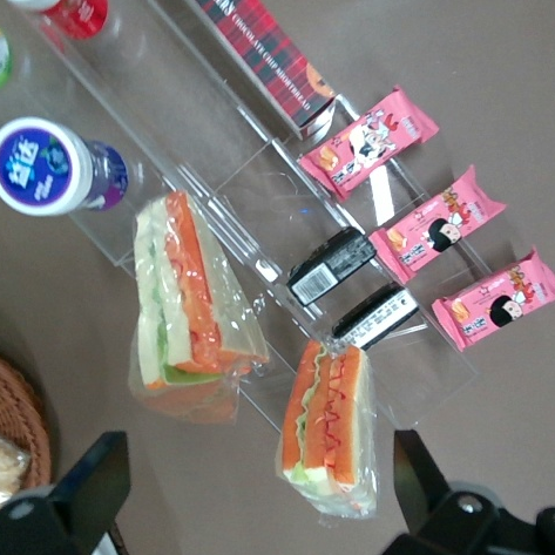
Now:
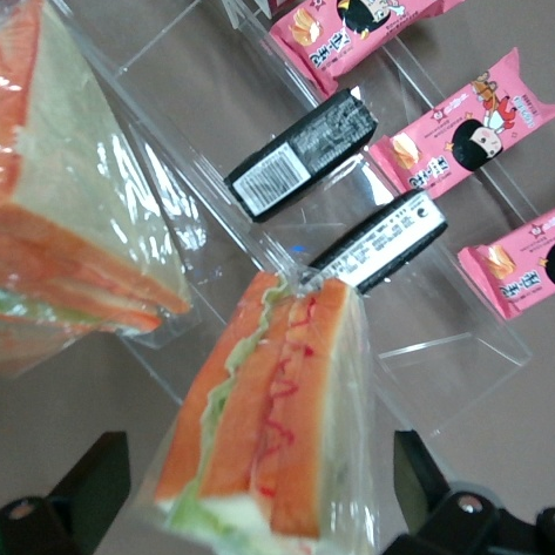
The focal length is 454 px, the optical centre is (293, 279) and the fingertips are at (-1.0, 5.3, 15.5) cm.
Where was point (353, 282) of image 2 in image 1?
[363, 342]
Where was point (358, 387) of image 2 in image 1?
[367, 410]
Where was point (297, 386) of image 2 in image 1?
[339, 416]
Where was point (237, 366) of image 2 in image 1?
[307, 404]
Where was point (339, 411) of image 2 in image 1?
[359, 426]
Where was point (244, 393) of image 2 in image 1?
[313, 419]
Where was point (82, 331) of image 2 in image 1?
[224, 380]
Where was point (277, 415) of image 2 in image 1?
[331, 431]
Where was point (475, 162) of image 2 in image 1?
[443, 246]
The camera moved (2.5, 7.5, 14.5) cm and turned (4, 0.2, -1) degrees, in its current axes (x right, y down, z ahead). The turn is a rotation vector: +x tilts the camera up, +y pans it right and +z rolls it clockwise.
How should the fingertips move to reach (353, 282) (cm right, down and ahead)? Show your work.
Match in image 1: (363, 342)
Lens distortion: small
Without the rotation = (363, 342) rotated by (-4, -0.2, 1) degrees = (361, 376)
Parallax in y = 376 - 282 = 94 px
Pixels from centre = 376 - 279 = 97 px
Depth = (focal length · move down - pixels from centre · move ahead) / parallax = (454 · 7.5 - 97 · 14.5) / 94 = (3405 - 1406.5) / 94 = 1998.5 / 94 = 21.3 cm
Right of the camera = (x - centre x) · depth / focal length = (353 - 293) · 21.3 / 454 = 2.8 cm
Down from the camera = (y - centre y) · depth / focal length = (282 - 279) · 21.3 / 454 = 0.1 cm
From the fingertips = (right, down, depth) - fingertips = (2.8, 0.1, 21.3) - (-1.0, 5.3, 15.5) = (3.8, -5.2, 5.8) cm
Between the fingers? no
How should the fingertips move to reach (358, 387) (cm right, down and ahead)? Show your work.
Match in image 1: (367, 410)
Lens distortion: small
Without the rotation = (367, 410) rotated by (-4, -0.2, 1) degrees = (364, 446)
Parallax in y = 446 - 387 = 59 px
Pixels from centre = 446 - 279 = 167 px
Depth = (focal length · move down - pixels from centre · move ahead) / parallax = (454 · 7.5 - 167 · 14.5) / 59 = (3405 - 2421.5) / 59 = 983.5 / 59 = 16.7 cm
Right of the camera = (x - centre x) · depth / focal length = (358 - 293) · 16.7 / 454 = 2.4 cm
Down from the camera = (y - centre y) · depth / focal length = (387 - 279) · 16.7 / 454 = 4.0 cm
From the fingertips = (right, down, depth) - fingertips = (2.4, 4.0, 16.7) - (-1.0, 5.3, 15.5) = (3.4, -1.3, 1.2) cm
Between the fingers? maybe
